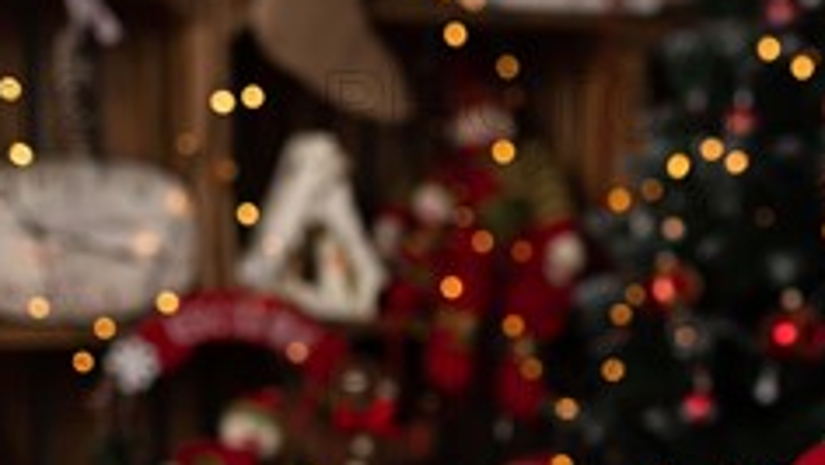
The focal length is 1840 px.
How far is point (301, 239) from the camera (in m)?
3.281
